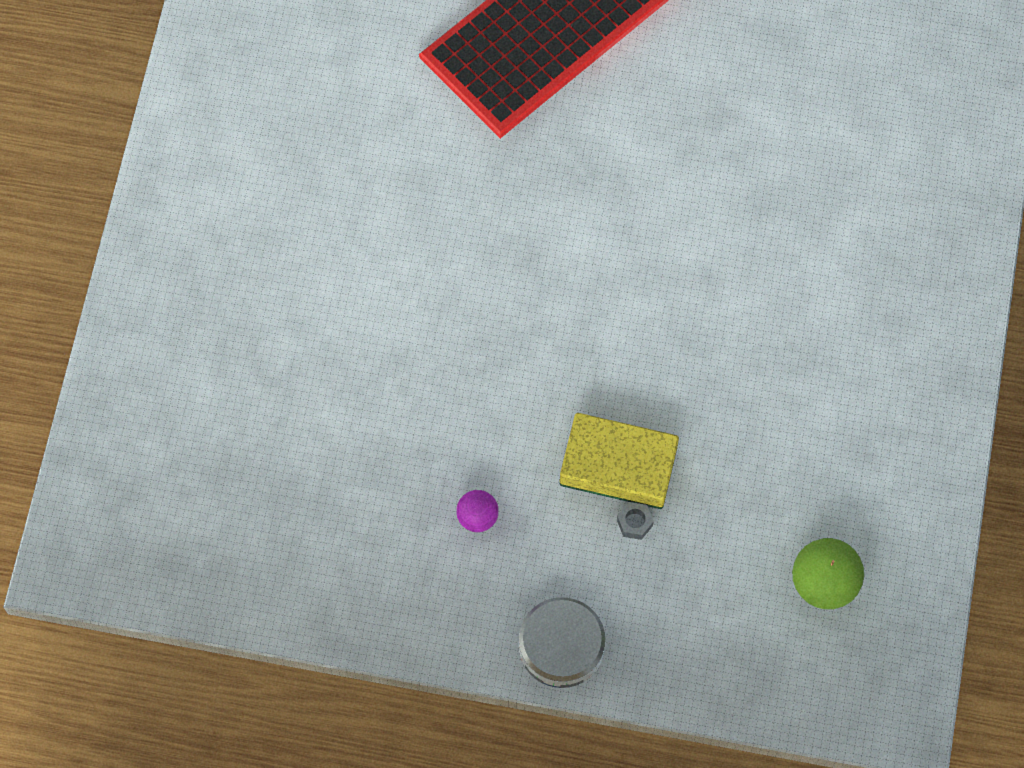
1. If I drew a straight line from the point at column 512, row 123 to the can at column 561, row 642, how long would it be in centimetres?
approx 58 centimetres
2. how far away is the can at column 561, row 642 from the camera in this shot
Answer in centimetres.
That's 258 centimetres.
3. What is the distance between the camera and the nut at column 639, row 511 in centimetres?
The camera is 266 centimetres from the nut at column 639, row 511.
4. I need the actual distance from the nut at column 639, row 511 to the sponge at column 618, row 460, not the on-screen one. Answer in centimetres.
Somewhere around 6 centimetres.
